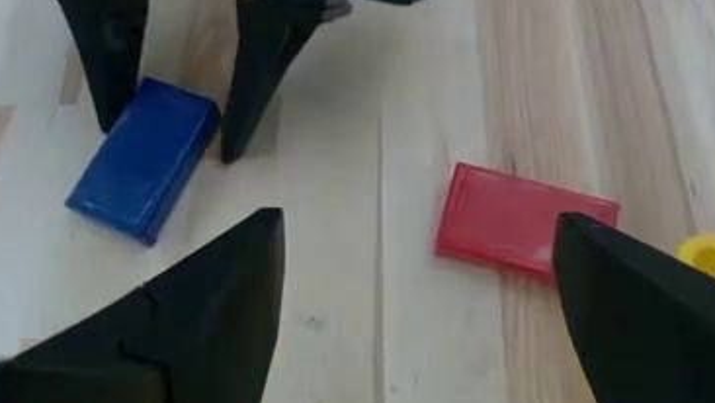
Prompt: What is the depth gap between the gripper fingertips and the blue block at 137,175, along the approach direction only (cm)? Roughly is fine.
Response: 13 cm.

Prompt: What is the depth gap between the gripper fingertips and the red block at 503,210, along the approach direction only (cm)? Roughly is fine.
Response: 11 cm.

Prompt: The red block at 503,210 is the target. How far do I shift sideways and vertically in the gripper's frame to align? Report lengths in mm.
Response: Right 41 mm, down 55 mm.

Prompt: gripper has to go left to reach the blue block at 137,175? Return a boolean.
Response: True

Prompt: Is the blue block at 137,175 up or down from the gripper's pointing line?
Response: Down.

